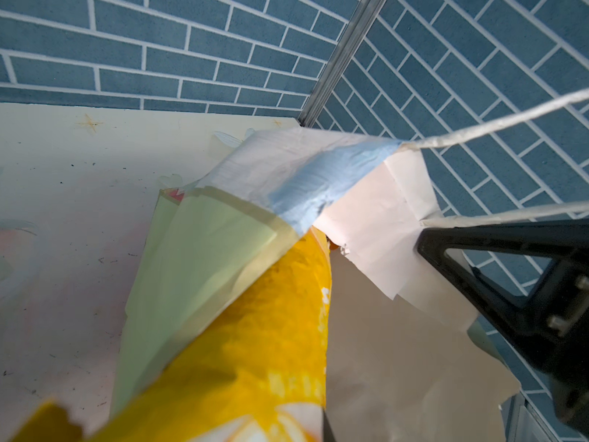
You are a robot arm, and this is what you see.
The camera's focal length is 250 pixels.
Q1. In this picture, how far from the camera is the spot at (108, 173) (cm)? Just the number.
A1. 33.0

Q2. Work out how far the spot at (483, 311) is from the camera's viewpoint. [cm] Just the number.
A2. 13.0

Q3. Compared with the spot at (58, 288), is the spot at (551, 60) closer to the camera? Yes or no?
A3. no

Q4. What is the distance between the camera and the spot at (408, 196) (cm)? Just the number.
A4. 12.9

